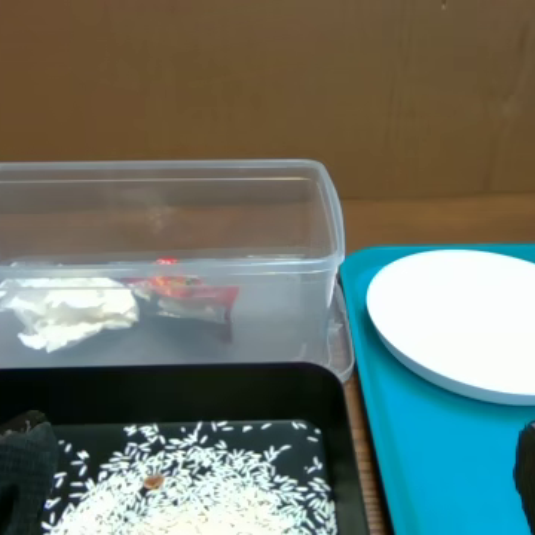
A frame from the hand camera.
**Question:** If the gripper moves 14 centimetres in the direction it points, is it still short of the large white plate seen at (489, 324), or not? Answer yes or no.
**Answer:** yes

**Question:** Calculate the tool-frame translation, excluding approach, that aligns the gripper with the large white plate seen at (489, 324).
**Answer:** The gripper should go 16.1 centimetres to the right and 13.7 centimetres down.

